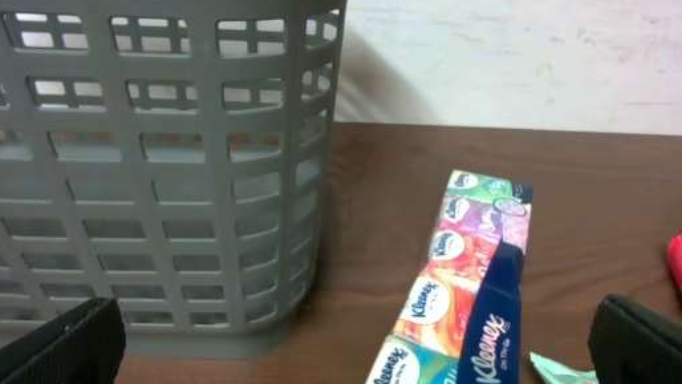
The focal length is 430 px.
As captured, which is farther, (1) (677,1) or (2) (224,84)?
(1) (677,1)

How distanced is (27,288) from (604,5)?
0.652 m

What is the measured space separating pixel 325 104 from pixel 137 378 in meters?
0.211

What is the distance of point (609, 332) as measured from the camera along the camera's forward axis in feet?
0.281

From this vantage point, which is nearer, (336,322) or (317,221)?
(317,221)

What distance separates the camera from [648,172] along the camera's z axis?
522 millimetres

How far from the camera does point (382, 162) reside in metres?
0.526

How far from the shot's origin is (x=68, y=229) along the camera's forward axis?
20.3 cm

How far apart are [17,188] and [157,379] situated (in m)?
0.146

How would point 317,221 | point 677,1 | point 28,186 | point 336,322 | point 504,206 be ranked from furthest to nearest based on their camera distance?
point 677,1, point 504,206, point 336,322, point 317,221, point 28,186

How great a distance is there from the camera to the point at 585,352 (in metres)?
0.295

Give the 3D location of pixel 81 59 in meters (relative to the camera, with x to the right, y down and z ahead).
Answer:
(-0.092, -0.047, 0.155)

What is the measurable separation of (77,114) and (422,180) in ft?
1.245

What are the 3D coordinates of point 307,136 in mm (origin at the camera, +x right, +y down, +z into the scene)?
(-16, -27, 207)

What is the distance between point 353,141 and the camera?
1.889 feet

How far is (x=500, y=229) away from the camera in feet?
1.031

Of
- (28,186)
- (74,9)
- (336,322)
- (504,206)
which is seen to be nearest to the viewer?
(74,9)

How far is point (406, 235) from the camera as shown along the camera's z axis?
0.405m

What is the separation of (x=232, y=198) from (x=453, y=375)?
0.451ft

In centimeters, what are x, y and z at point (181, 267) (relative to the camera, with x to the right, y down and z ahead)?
(-8.0, 3.8, 22.1)

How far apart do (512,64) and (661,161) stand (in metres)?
0.234

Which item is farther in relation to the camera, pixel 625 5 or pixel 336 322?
pixel 625 5

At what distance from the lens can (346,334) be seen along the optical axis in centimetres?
30.8
